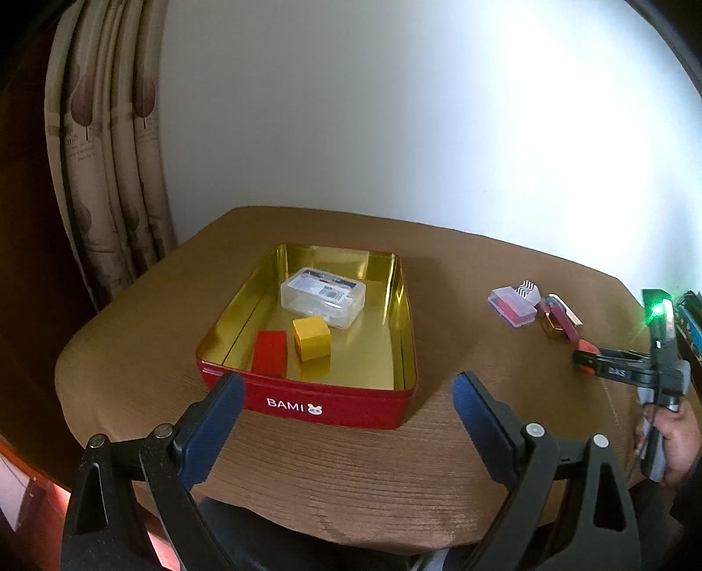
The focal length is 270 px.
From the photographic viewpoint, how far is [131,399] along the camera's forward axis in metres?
0.225

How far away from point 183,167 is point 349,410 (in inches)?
33.62

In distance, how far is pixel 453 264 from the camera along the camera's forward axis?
542 millimetres

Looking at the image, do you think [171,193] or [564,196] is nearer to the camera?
[564,196]

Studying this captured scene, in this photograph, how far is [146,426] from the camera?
8.19 inches

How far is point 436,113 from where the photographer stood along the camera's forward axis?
0.514m

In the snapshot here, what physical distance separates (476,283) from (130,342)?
604mm

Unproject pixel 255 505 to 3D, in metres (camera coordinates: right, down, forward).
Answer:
(-0.081, 0.180, 0.173)

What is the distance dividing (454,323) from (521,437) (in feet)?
1.157

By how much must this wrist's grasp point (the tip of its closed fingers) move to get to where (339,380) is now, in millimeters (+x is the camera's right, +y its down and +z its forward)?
(-11, 57, 159)

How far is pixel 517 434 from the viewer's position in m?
0.066

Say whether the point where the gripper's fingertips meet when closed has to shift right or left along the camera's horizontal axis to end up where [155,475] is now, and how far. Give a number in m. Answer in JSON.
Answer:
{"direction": "left", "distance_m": 0.049}

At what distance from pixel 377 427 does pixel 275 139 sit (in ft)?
2.252

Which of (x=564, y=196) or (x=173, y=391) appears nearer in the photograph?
(x=173, y=391)

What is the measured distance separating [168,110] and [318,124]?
0.514m

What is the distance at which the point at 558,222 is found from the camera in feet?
1.934

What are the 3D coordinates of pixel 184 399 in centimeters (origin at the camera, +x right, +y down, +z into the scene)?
(-18.2, 11.3, 24.4)

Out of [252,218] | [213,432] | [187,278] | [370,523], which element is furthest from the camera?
[252,218]

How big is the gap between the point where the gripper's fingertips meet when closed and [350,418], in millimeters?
133

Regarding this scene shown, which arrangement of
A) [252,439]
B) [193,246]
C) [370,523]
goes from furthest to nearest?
1. [193,246]
2. [252,439]
3. [370,523]

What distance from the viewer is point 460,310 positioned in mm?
427

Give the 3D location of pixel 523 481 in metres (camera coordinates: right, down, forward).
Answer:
(0.043, 0.046, 0.045)

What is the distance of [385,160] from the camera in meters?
0.608

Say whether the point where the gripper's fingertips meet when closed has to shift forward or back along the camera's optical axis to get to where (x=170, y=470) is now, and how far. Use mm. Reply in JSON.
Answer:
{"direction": "back", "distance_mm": 82}

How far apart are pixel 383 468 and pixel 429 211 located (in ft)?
2.017

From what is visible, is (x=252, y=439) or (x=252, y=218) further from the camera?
(x=252, y=218)

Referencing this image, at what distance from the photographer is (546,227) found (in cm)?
60.9
